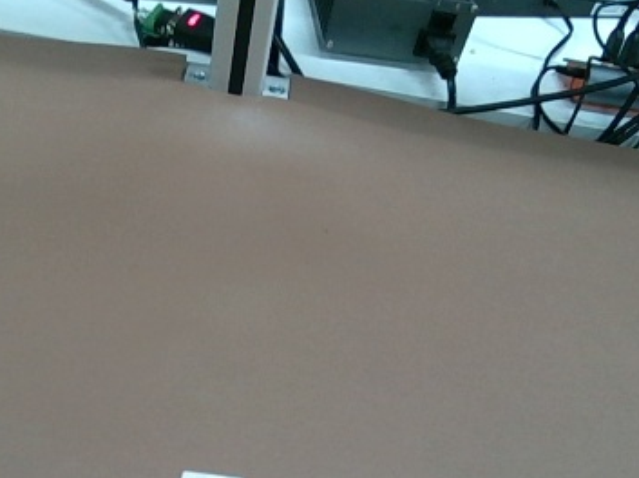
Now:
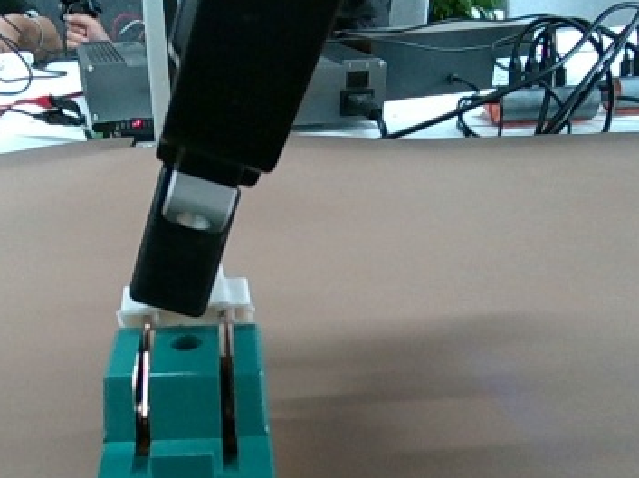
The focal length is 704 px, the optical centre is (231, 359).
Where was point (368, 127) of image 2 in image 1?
[438, 83]
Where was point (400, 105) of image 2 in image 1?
[482, 36]
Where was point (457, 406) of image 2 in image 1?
out of view
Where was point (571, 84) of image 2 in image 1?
out of view
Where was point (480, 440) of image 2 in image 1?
out of view
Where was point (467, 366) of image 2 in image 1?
out of view
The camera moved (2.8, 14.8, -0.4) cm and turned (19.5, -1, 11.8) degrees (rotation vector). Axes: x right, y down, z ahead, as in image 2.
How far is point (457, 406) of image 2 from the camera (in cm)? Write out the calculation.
Match in image 1: out of view, so can't triangulate
Depth ≈ 23.8 cm
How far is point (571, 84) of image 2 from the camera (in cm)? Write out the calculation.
Match in image 1: out of view, so can't triangulate
Depth ≈ 63.2 cm
